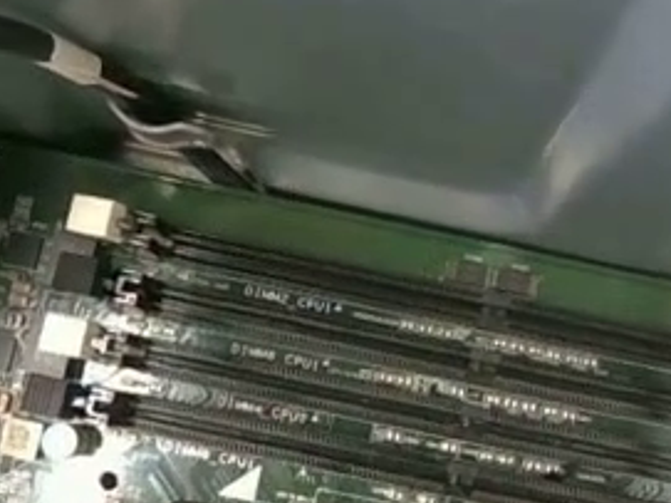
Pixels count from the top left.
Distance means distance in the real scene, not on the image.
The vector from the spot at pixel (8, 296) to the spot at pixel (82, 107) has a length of 42 millimeters.
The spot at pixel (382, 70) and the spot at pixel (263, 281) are 63 millimeters apart.
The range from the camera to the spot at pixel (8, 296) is 183 millimeters.
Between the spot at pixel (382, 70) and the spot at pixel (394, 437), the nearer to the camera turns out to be the spot at pixel (382, 70).
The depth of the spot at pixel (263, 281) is 180 millimeters.
